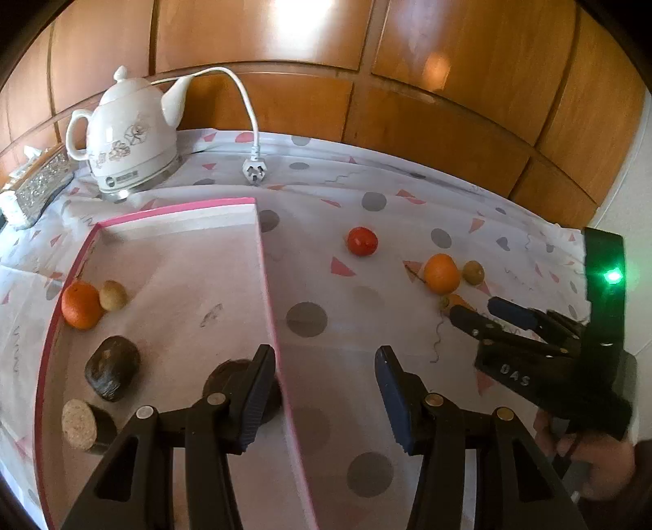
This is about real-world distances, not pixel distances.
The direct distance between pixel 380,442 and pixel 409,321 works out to 104 mm.
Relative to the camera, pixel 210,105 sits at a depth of 318 mm.
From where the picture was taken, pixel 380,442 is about 134 mm away.
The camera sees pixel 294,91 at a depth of 312 mm.
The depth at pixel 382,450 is 131 mm.
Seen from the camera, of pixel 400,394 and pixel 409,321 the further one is pixel 409,321.
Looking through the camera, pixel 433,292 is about 231 mm away.
